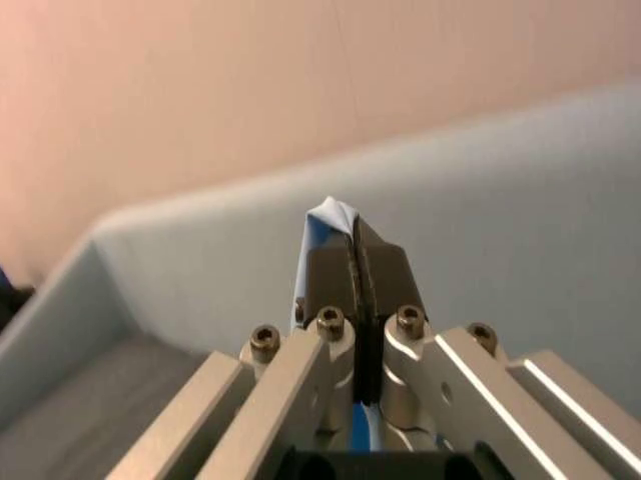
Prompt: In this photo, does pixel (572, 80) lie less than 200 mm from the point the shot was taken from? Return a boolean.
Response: False

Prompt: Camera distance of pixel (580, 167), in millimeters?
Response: 351 mm.

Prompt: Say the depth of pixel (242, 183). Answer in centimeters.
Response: 72.5 cm.

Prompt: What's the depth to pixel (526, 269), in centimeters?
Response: 40.6 cm.

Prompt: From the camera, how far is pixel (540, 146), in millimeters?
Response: 384 mm.

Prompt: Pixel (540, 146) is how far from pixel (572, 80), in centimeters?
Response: 12.4 cm.

